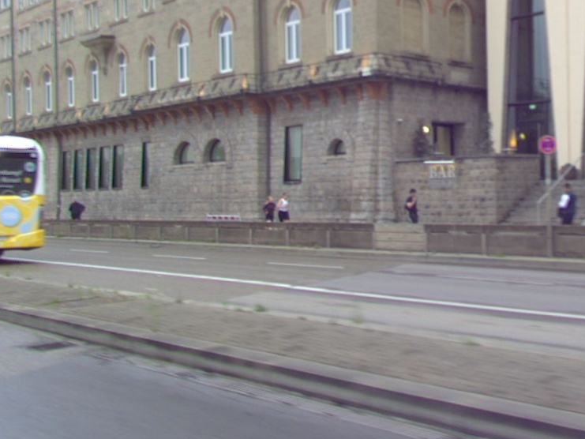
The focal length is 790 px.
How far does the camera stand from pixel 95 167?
155 feet

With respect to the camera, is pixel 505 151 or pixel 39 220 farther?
pixel 505 151

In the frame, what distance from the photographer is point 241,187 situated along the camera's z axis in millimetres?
34720

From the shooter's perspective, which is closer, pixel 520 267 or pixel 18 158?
pixel 520 267

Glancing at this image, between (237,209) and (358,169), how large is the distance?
755cm

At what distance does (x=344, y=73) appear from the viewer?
100ft

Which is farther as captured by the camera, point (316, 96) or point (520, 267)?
point (316, 96)

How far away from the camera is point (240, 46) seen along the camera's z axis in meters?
34.9

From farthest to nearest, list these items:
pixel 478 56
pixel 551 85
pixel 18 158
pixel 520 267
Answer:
pixel 478 56 > pixel 551 85 > pixel 18 158 > pixel 520 267

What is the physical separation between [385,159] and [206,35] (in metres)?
12.4

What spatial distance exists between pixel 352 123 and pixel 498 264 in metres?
12.1

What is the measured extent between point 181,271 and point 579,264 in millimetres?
9722

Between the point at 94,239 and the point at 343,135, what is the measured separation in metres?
13.9

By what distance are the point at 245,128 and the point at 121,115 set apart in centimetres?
1260

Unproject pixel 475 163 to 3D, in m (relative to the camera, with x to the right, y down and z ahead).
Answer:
(6.12, -1.84, 25.86)

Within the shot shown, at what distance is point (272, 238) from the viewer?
27.6 m

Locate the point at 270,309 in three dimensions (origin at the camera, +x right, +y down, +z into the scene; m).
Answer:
(-0.28, 1.28, 11.82)

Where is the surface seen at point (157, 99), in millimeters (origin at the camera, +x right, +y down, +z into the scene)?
(-6396, -5792, 40772)

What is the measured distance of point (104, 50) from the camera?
4560cm

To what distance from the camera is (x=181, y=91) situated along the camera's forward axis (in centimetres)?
3891

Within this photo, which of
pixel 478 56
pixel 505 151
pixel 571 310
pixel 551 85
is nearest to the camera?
pixel 571 310

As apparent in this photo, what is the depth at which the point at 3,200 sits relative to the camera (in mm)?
21606

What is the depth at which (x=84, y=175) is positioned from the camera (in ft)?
159
